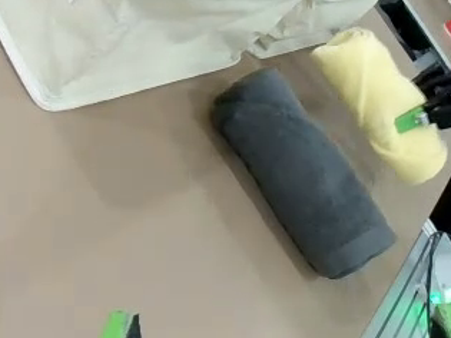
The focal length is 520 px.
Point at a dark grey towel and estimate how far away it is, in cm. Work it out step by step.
Position in the image: (311, 186)
Endpoints: (239, 81), (362, 264)
Size in pixels = sqrt((362 - 239)^2 + (264 - 81)^2) = 220 px
Real size ≈ 20.4 cm
Distance = focal length * real size / size in pixels = 520 * 20.4 / 220 = 48.2 cm
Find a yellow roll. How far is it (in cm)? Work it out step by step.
Position in the image: (355, 62)
Endpoints: (339, 33), (434, 175)
Size in pixels = sqrt((434 - 339)^2 + (175 - 33)^2) = 171 px
Real size ≈ 21.8 cm
Distance = focal length * real size / size in pixels = 520 * 21.8 / 171 = 66.3 cm
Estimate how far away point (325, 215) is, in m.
0.465
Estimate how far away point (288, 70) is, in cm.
67.3
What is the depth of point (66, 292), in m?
0.316
